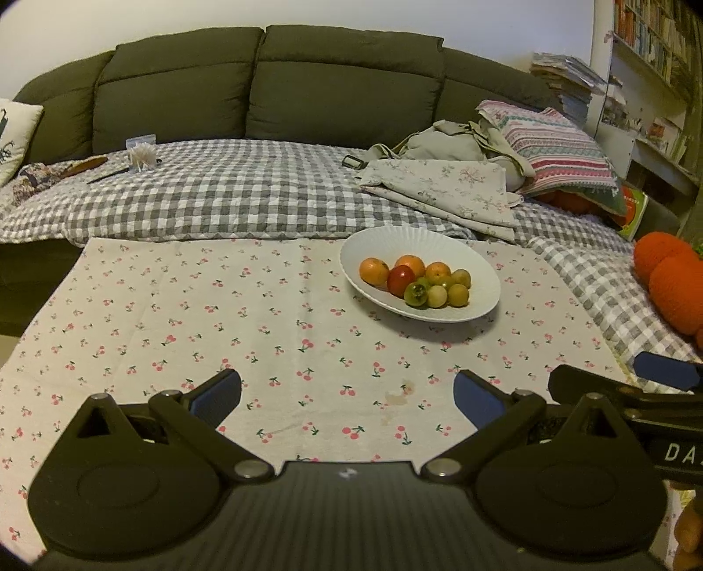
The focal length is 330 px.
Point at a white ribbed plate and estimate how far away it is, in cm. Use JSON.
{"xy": [384, 242], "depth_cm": 47.8}
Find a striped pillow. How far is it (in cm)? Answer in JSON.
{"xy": [567, 161], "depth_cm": 60.7}
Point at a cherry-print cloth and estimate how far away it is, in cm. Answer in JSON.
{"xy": [345, 379], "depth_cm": 30.9}
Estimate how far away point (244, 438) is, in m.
0.245
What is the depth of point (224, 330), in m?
0.343
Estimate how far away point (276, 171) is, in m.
0.593
